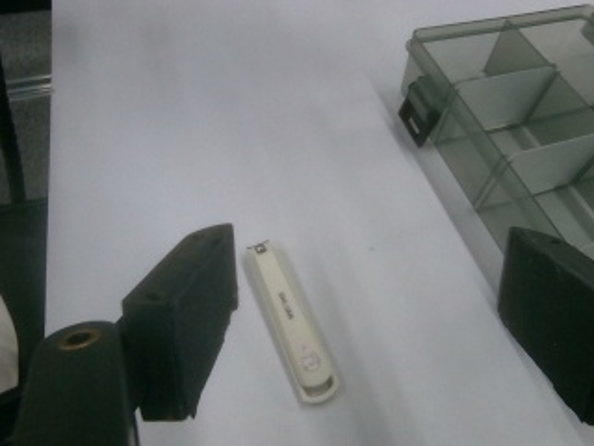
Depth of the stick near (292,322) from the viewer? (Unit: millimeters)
about 162mm
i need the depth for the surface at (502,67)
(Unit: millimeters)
about 239mm
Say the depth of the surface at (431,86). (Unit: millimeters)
about 204mm
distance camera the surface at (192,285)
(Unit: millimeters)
about 75mm
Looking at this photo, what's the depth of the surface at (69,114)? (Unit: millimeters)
about 240mm
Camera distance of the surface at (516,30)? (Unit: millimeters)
about 221mm
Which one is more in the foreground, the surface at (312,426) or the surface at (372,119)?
the surface at (312,426)
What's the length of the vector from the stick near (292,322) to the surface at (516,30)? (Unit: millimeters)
about 206mm
